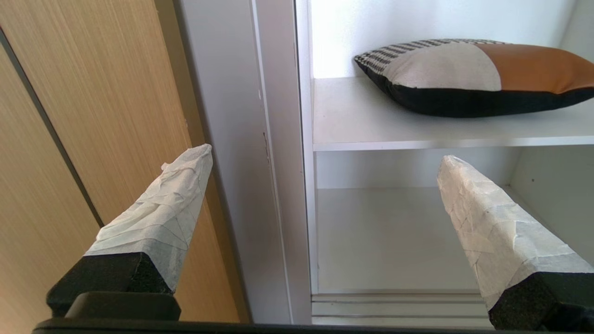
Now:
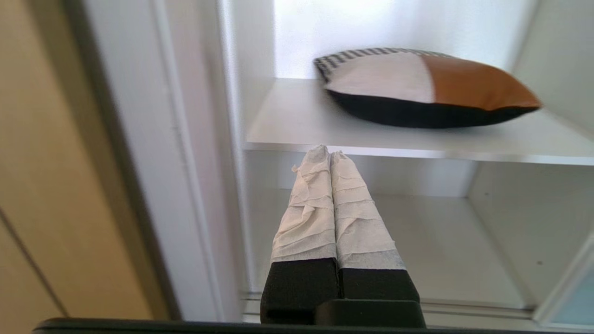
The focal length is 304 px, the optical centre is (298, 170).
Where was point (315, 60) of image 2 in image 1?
[355, 58]
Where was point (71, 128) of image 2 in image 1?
[184, 141]
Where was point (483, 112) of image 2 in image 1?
[552, 96]
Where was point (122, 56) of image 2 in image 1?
[214, 66]
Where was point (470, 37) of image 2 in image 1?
[511, 22]
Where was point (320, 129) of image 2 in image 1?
[382, 125]
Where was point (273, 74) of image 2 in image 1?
[313, 75]
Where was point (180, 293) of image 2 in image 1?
[252, 300]
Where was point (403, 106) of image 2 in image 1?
[468, 97]
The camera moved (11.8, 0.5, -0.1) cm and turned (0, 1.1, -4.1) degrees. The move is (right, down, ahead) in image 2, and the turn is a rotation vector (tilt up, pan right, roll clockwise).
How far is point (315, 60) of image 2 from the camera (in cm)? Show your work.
Same point in image 1: (355, 58)
Lens distortion: small
Without the rotation = (355, 58) rotated by (0, -1.1, 4.1) degrees = (357, 63)
Disparity in x = 357 - 315 = 42 px
Pixels from centre = 357 - 298 = 59 px
Depth = (focal length * move right - pixels from centre * move ahead) / disparity = (304 * 11.8 - 59 * (-0.1)) / 42 = (3587.2 - (-5.9)) / 42 = 3593.1 / 42 = 85.5 cm
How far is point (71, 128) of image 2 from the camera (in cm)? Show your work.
Same point in image 1: (184, 141)
Lens distortion: small
Without the rotation = (184, 141) rotated by (0, -1.1, 4.1) degrees = (180, 132)
Disparity in x = 180 - 71 = 109 px
Pixels from centre = 180 - 298 = -118 px
Depth = (focal length * move right - pixels from centre * move ahead) / disparity = (304 * 11.8 - (-118) * (-0.1)) / 109 = (3587.2 - 11.8) / 109 = 3575.4 / 109 = 32.8 cm
